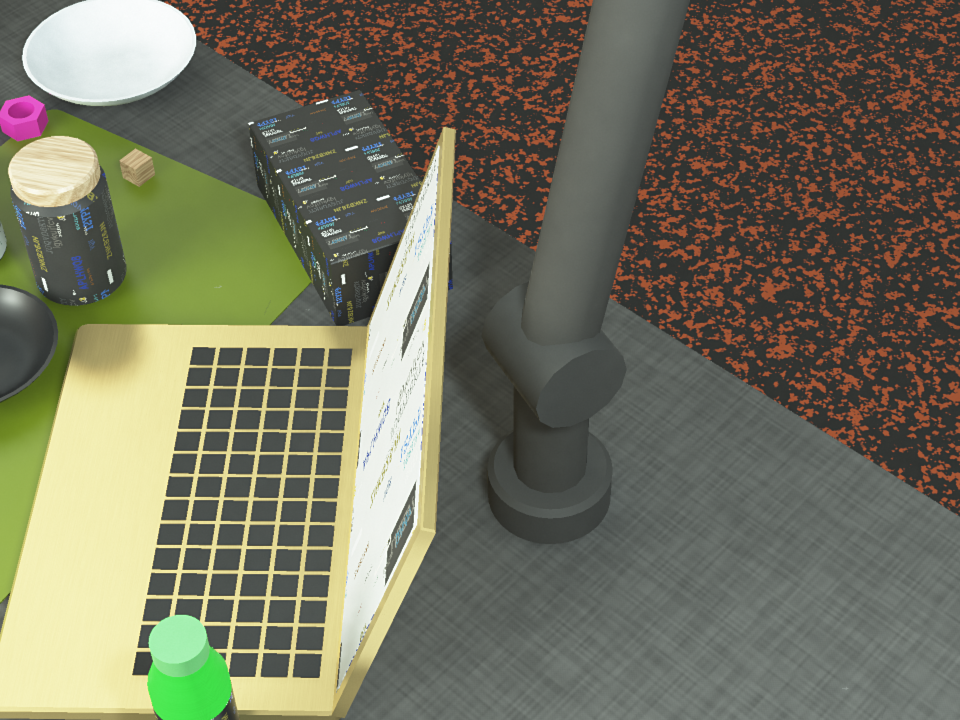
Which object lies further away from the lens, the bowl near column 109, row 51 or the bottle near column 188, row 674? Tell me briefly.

The bowl lies farther out.

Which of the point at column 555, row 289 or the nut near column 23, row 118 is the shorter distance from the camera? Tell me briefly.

The closer one is the point at column 555, row 289.

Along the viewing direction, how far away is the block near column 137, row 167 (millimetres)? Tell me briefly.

The block near column 137, row 167 sits about 1303 mm away.

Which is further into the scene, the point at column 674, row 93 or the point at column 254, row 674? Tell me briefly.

That would be the point at column 674, row 93.

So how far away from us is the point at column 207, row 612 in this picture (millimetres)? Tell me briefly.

Looks like 1035 mm.

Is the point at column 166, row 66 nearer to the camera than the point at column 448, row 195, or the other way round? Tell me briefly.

Pretty sure it's the point at column 448, row 195.

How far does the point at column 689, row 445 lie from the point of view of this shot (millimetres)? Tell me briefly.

Its depth is about 1137 mm.

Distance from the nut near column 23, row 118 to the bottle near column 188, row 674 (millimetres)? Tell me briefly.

Close to 614 mm.

